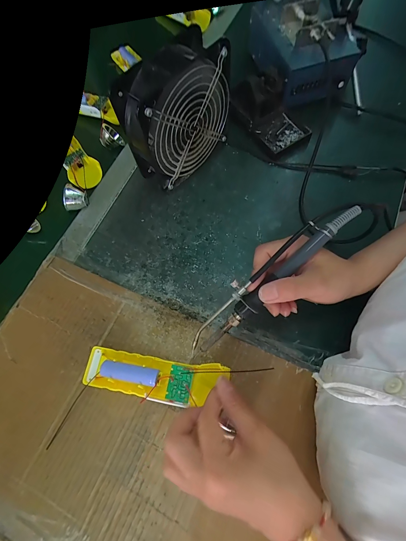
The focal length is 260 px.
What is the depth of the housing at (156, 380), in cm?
27.9
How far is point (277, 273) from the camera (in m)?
0.237
